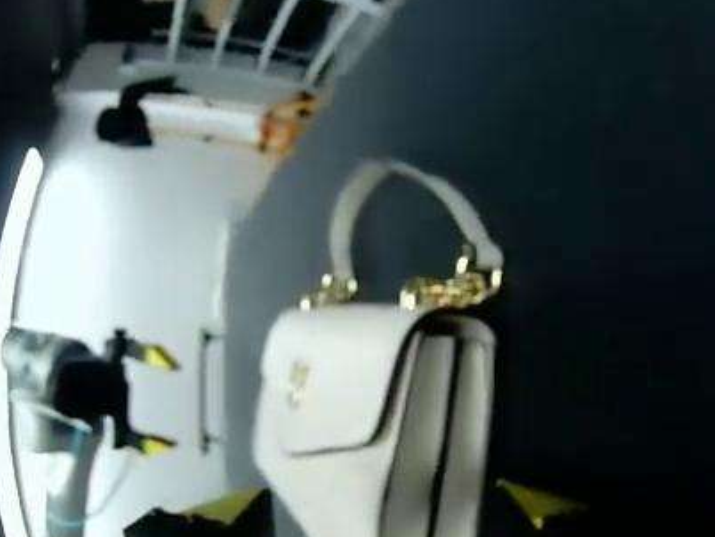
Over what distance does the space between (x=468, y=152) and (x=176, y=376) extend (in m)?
2.728

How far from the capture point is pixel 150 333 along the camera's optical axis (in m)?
2.408

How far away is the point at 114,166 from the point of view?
8.388ft

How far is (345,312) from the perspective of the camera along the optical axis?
193 millimetres

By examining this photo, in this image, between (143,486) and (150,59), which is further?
(150,59)

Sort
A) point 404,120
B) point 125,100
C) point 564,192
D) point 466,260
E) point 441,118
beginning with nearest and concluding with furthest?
point 564,192 < point 466,260 < point 441,118 < point 404,120 < point 125,100

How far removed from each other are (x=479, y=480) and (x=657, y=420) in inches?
3.30

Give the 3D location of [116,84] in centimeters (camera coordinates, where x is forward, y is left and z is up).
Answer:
(272.5, 223.2, 185.9)

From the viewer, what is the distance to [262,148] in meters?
3.146

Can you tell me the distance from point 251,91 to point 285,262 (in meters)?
3.401

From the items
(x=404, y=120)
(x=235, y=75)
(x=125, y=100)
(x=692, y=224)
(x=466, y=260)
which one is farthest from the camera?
(x=235, y=75)

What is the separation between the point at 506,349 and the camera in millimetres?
153

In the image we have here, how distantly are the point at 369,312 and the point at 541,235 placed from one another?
0.275 ft

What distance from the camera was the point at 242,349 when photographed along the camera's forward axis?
723 millimetres

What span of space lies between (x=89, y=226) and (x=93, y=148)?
0.729 metres

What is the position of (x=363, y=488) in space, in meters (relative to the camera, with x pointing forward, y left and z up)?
(0.129, -0.002, -0.085)

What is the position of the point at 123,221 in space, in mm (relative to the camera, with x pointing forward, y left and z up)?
(2499, 1778, 446)

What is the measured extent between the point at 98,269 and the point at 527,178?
2.950 metres

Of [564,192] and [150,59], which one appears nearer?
[564,192]

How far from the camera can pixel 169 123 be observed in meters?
2.882

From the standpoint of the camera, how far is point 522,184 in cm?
15.9

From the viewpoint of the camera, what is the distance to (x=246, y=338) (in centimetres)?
69.1

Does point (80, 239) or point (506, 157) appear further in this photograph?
point (80, 239)
